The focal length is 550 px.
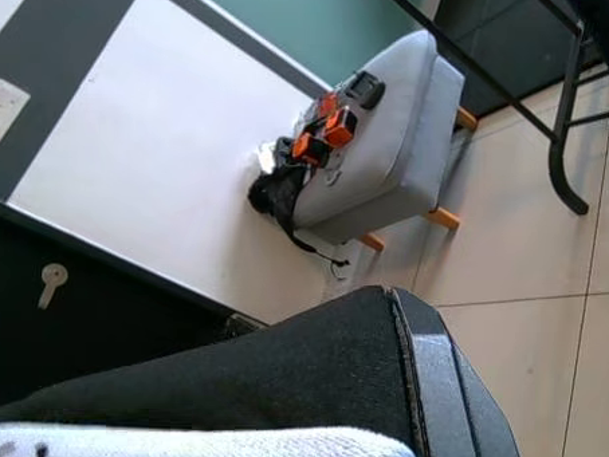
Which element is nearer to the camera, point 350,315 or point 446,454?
point 446,454

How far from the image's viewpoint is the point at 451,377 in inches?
3.10

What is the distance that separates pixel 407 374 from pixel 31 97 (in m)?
1.558

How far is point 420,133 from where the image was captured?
4.426 feet

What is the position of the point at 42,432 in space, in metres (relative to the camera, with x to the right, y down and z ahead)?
(-0.049, 0.038, 0.104)

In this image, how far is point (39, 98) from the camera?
1.426 m

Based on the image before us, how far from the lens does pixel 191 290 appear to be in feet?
4.932

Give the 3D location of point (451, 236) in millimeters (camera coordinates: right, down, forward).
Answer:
(399, 22, 1441)

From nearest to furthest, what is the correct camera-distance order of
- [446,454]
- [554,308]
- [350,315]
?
1. [446,454]
2. [350,315]
3. [554,308]

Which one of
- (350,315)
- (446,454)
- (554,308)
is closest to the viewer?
(446,454)

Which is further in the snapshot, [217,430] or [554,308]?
[554,308]

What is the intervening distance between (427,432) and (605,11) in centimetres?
89.1

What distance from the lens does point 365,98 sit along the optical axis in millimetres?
1405

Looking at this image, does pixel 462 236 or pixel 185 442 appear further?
pixel 462 236

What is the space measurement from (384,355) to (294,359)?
18mm

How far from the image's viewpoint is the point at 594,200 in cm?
109.2

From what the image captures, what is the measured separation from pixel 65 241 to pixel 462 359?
4.748ft

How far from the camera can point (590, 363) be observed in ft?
3.049

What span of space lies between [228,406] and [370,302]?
31 millimetres

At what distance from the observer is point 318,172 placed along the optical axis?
4.867 ft

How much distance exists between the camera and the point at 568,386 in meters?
0.946

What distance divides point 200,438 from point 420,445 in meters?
0.033

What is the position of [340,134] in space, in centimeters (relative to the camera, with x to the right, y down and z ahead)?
(9.4, -24.6, 140.9)
